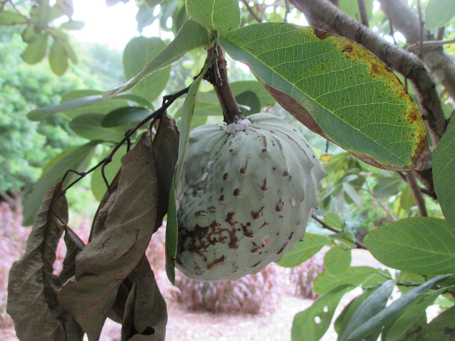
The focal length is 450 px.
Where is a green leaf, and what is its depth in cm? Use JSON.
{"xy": [178, 173], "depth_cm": 24.1}
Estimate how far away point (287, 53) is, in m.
0.231
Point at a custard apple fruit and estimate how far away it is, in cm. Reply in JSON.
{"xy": [243, 196], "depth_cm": 25.8}
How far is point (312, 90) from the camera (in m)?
0.225
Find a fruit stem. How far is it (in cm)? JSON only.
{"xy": [223, 88], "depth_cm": 28.0}
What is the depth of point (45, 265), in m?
0.300
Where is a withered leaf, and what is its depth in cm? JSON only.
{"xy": [165, 161], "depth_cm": 28.6}
